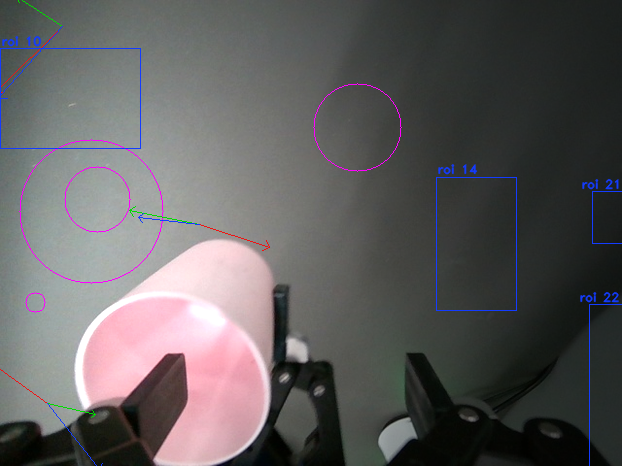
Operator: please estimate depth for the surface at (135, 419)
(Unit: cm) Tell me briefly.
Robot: Looks like 11.5 cm.
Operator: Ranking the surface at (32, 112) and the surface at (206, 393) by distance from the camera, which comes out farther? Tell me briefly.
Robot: My answer is the surface at (32, 112).
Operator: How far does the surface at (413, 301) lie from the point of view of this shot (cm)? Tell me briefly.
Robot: Roughly 66.0 cm.
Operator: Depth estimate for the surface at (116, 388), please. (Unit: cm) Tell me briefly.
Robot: Roughly 16.9 cm.
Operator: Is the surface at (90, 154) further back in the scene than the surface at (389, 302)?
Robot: Nope.
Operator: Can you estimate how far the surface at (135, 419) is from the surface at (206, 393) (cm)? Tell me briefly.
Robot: About 8.6 cm.
